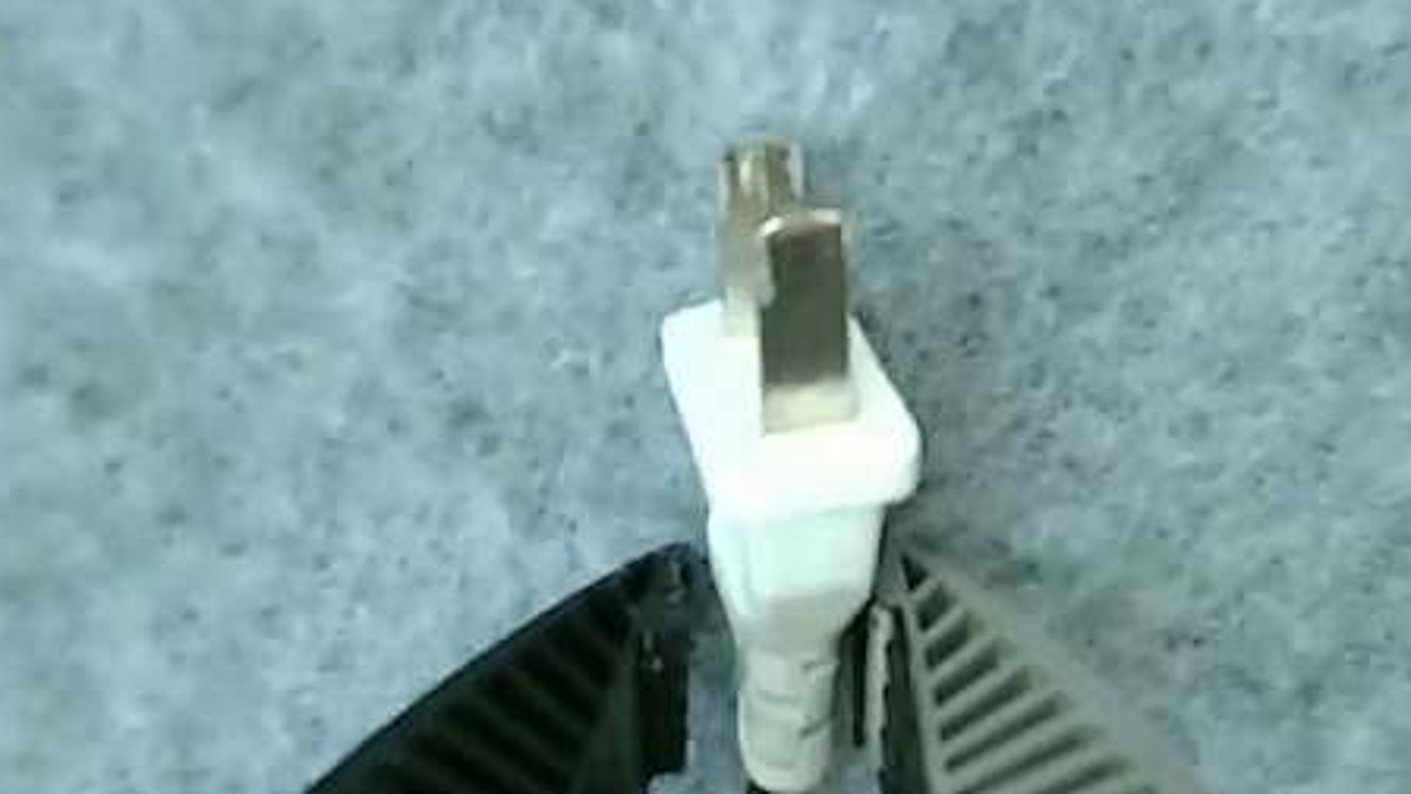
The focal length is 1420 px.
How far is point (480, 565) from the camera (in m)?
0.116
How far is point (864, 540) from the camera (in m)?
0.105
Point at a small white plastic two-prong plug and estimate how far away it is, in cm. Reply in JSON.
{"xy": [804, 436], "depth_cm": 10.0}
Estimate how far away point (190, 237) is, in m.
0.099
